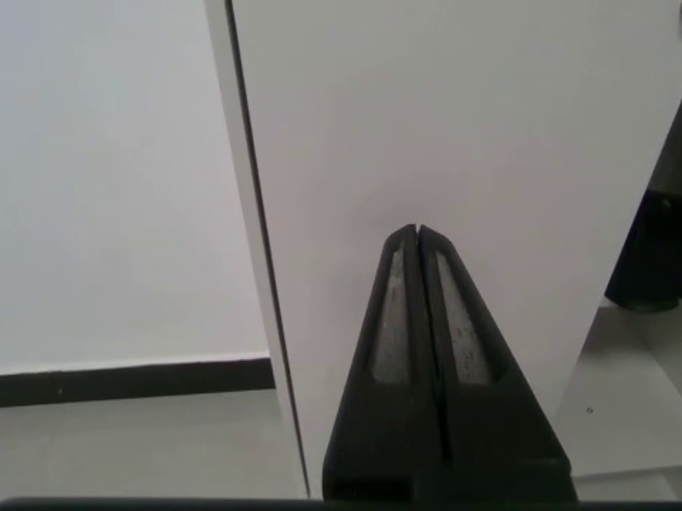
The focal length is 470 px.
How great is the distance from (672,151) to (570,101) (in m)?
0.399

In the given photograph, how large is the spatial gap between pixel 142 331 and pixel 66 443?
0.186 metres

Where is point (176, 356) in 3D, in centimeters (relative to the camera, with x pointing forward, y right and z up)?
(64.8, -22.0, -13.7)

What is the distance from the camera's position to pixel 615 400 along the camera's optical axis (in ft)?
1.689

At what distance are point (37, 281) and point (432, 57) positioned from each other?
21.73 inches

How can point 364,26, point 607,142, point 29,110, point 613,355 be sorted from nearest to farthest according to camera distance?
point 364,26, point 607,142, point 29,110, point 613,355

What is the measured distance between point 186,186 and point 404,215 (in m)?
0.330

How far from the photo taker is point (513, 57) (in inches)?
7.77

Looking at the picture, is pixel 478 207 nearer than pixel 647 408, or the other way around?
pixel 478 207

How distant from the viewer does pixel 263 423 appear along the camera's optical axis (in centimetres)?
64.3

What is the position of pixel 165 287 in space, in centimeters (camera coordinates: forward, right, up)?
(58.1, -21.0, -3.8)

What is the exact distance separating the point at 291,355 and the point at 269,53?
0.179 metres

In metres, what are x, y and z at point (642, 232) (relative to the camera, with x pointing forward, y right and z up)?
(0.427, 0.290, 0.023)

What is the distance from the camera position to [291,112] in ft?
0.675

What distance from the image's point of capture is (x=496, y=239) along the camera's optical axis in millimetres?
256

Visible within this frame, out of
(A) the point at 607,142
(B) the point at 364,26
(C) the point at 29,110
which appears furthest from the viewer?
(C) the point at 29,110

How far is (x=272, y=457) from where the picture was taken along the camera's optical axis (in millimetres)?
609

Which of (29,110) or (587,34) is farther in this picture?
(29,110)

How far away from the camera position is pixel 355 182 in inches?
8.99

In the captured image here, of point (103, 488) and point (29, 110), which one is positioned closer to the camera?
point (29, 110)

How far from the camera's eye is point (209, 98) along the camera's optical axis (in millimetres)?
451

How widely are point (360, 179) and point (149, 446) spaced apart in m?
0.559

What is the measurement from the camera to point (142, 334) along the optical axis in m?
0.624
